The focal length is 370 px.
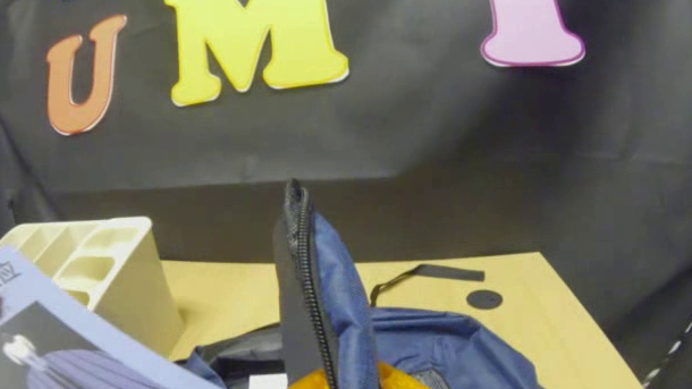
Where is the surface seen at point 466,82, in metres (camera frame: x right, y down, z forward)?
(0.180, -0.196, 0.522)

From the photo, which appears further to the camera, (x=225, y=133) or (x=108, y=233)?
(x=225, y=133)

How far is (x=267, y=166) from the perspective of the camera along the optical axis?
63.7cm

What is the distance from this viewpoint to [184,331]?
0.477 metres

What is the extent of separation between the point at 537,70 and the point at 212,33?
0.566 metres

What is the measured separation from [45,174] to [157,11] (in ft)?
1.883

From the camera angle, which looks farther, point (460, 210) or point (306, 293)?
point (460, 210)

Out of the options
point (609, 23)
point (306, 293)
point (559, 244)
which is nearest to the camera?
point (306, 293)

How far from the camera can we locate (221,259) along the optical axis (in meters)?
0.718

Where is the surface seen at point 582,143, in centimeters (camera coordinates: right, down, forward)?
(37.7, -10.3, 51.0)

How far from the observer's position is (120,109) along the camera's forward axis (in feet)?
2.265

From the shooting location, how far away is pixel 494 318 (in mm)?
458

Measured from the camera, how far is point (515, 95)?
0.511 meters

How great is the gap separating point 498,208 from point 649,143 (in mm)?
306

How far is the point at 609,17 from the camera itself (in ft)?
1.393

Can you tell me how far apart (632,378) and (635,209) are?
0.352m

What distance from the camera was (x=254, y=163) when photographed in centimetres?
64.2

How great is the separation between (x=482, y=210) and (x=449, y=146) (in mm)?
137

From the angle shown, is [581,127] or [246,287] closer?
[581,127]

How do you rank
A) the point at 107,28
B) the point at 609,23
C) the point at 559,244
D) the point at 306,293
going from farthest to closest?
the point at 107,28 > the point at 559,244 > the point at 609,23 > the point at 306,293

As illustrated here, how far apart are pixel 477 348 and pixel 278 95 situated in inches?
20.72

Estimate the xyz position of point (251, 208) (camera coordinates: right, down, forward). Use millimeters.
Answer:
(-171, 25, 663)

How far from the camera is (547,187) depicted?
55.5 centimetres
